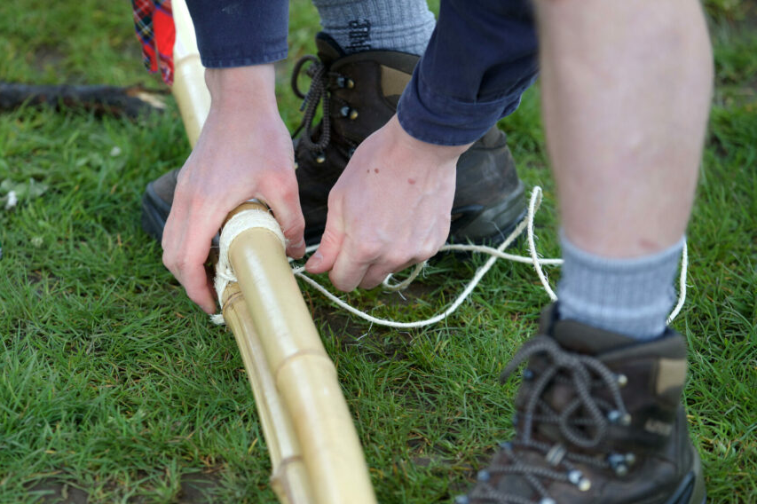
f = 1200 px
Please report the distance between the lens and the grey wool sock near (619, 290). 74.0cm
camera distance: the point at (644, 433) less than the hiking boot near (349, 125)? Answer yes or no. Yes
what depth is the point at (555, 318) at 77.3cm
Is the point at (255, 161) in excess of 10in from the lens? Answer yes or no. Yes
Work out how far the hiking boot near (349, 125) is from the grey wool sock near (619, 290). 36.7cm
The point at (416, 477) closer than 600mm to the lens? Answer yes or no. No
